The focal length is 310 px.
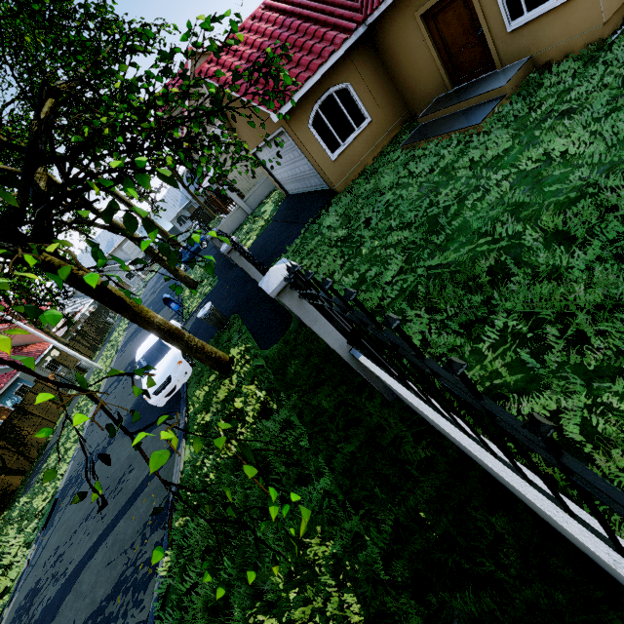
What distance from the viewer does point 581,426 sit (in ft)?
9.72

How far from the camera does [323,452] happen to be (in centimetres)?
470

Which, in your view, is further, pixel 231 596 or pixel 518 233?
pixel 518 233

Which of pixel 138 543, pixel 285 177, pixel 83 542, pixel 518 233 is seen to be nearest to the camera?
pixel 518 233

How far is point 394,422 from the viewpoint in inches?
171

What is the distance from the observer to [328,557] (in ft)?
12.0

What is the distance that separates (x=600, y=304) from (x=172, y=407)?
34.4 ft

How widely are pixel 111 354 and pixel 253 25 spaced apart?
2367 centimetres

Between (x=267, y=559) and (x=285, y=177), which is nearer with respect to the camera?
(x=267, y=559)

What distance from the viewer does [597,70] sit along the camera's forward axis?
19.5 ft

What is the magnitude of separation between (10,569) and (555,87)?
64.1ft

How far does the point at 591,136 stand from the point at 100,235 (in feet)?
212

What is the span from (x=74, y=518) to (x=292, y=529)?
1072 cm

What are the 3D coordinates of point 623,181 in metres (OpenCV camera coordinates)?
(3.98, -1.66, 3.99)

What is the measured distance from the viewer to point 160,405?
9.95 metres

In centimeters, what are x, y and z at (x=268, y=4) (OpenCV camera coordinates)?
(-152, -1080, 1095)

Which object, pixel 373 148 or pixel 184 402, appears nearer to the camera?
pixel 184 402

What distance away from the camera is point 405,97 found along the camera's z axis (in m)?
10.9

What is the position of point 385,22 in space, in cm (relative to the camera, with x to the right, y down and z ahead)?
(218, -857, 925)

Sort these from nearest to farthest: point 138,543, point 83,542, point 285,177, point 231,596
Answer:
point 231,596 → point 138,543 → point 83,542 → point 285,177

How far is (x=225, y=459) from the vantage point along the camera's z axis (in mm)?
5891

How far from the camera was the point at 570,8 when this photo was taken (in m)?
6.23

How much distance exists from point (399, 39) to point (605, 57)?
18.6ft
